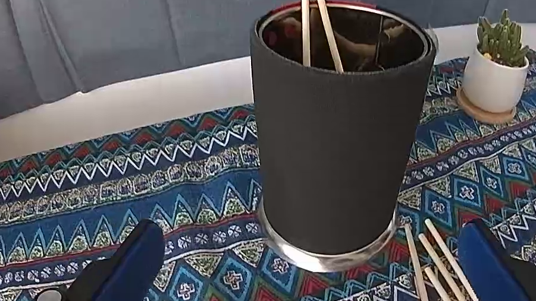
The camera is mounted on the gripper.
Input: What distance separates the dark round container located at (335, 136) from the camera, in centimetres? Number only.
Output: 18.7
Input: Is the dark round container located at (335, 136) small enough across to fit a 4 cm opening?
Output: No
Input: How far away from the viewer does the white pot located at (494, 85) sit, in centimetres? Number only.
Output: 38.0
